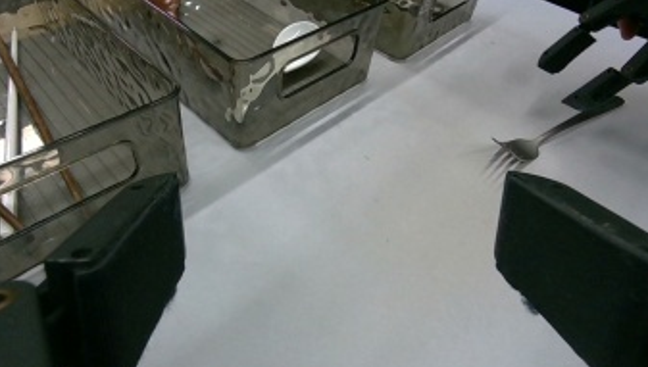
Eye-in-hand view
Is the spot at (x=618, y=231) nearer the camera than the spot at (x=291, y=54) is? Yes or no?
Yes
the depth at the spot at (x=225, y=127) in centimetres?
Somewhere near 29.6 cm.
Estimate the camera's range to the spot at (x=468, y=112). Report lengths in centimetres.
Roughly 36.5 cm from the viewpoint.
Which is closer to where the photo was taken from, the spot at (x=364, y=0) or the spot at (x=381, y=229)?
The spot at (x=381, y=229), by the look of it.
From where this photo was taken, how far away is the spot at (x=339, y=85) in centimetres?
Approximately 34.7 cm.
